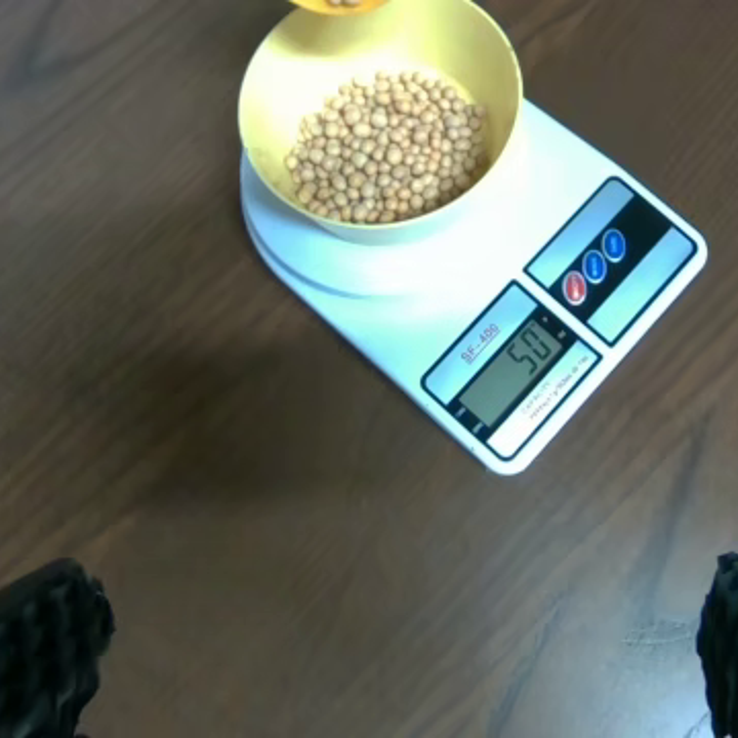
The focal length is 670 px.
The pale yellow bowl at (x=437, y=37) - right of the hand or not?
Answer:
Yes.
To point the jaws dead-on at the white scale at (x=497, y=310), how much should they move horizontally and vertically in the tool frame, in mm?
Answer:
Right: 42 mm; down: 41 mm.
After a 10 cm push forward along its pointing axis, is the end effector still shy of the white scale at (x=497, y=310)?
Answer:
Yes.
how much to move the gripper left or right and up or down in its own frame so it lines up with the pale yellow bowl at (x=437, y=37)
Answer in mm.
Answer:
Right: 13 mm; up: 75 mm.
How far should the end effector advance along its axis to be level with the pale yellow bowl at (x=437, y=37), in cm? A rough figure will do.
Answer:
27 cm.
